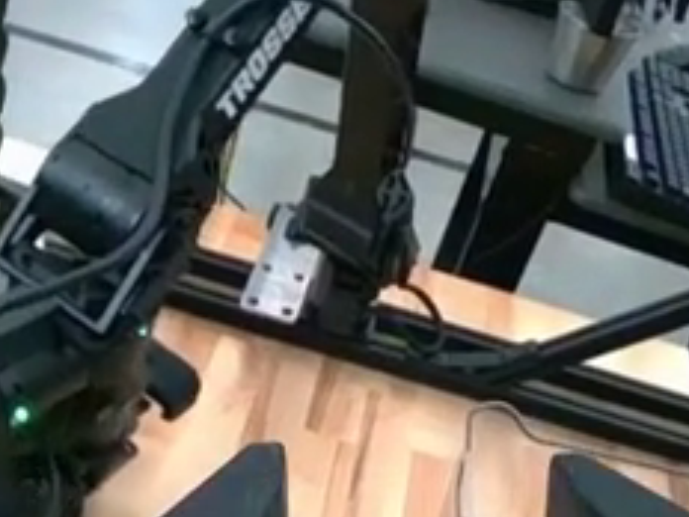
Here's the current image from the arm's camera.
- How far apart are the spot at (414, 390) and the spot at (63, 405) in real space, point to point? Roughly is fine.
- Just about 39 centimeters.
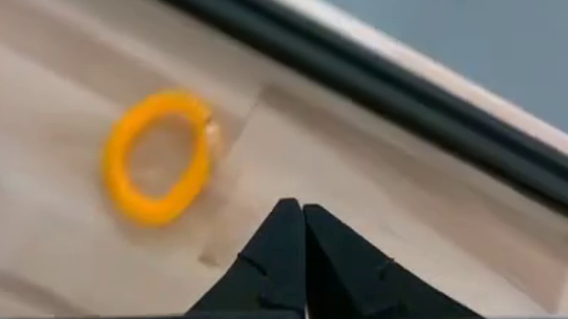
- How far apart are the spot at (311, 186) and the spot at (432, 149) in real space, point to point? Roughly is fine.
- Just about 8 centimeters.
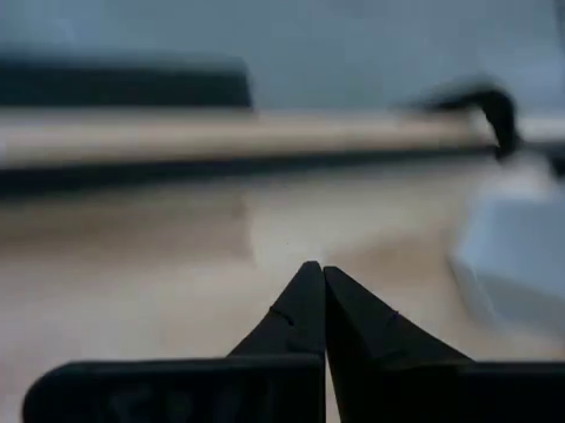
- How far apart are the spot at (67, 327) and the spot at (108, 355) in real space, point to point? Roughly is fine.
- Just about 3 centimeters.
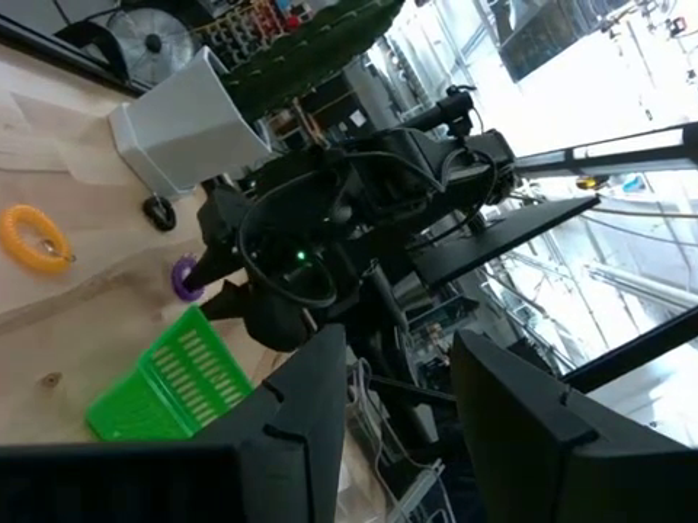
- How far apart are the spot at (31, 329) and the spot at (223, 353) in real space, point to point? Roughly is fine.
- Just about 14 centimeters.
